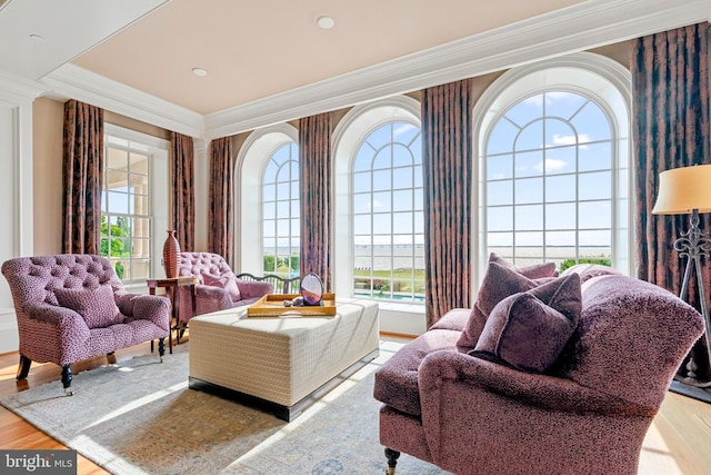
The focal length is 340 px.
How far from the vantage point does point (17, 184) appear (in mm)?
3531

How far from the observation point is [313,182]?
447 centimetres

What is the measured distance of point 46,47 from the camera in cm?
294

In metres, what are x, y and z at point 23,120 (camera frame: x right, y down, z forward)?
(-3.45, -1.21, 3.57)

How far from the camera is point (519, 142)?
3.72 meters

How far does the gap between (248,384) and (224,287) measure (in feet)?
6.49

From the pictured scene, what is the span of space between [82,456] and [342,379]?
151cm

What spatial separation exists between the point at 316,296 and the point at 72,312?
5.54ft

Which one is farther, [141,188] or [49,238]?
[141,188]

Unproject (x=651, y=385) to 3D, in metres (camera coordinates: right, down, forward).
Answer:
(0.90, 0.45, 1.05)

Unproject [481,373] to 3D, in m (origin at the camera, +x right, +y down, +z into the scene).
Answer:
(0.46, 0.50, 1.27)

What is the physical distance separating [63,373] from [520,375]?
9.24 ft

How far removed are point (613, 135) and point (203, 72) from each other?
4.38m

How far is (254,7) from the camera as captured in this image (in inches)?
111

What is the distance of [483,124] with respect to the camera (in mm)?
3660

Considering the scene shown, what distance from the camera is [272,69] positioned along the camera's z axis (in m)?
3.90

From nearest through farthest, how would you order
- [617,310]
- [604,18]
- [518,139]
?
[617,310] < [604,18] < [518,139]

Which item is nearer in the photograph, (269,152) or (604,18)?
(604,18)

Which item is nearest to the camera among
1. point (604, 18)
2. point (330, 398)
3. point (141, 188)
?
point (330, 398)

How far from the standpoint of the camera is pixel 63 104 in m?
3.99

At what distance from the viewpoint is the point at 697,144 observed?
2635 mm

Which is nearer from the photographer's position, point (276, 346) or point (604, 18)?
point (276, 346)

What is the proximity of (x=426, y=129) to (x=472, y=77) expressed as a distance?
673mm
